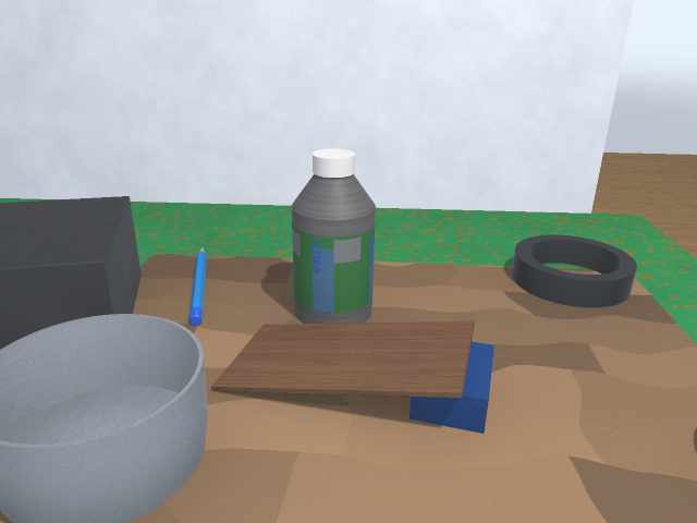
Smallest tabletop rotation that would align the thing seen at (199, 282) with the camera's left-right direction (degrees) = 79
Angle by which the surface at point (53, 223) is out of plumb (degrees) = 90
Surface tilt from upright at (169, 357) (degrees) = 2
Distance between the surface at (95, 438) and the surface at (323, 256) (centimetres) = 19.9
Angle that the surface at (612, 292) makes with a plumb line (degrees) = 0
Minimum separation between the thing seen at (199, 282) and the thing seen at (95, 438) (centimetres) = 7.9
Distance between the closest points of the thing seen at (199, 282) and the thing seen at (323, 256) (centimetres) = 7.0
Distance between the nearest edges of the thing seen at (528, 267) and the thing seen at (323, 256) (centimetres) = 13.6
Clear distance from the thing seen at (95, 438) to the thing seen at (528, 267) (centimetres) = 28.7
